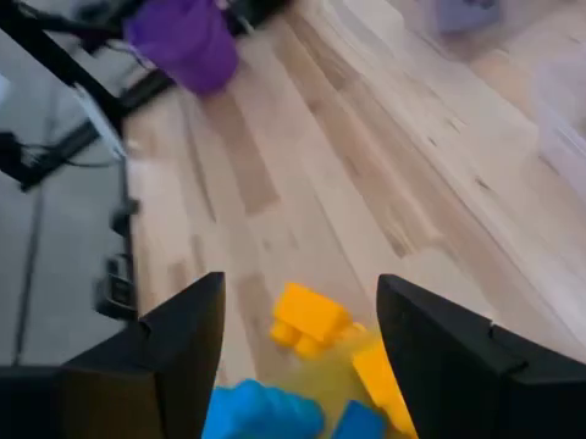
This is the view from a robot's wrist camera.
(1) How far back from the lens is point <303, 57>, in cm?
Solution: That's 61.7 centimeters.
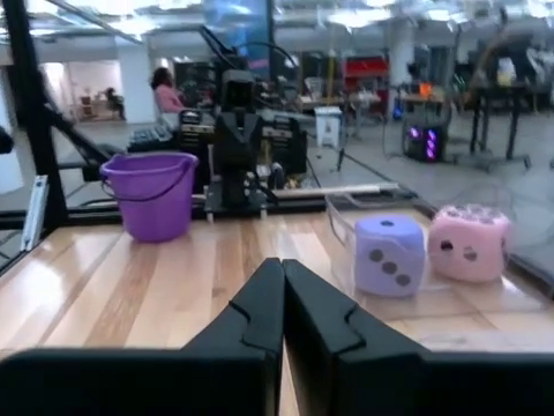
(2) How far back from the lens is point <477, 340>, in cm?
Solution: That's 39.8 centimeters.
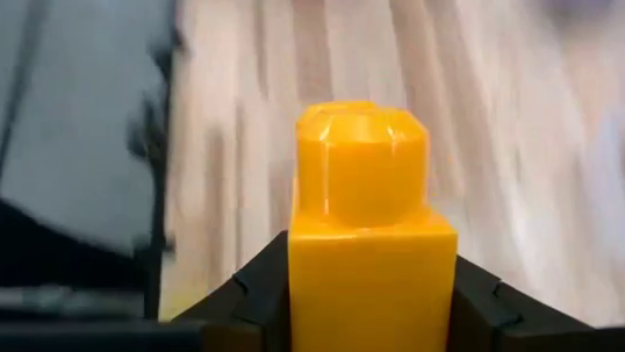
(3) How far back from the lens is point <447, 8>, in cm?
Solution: That's 49.5 centimeters.
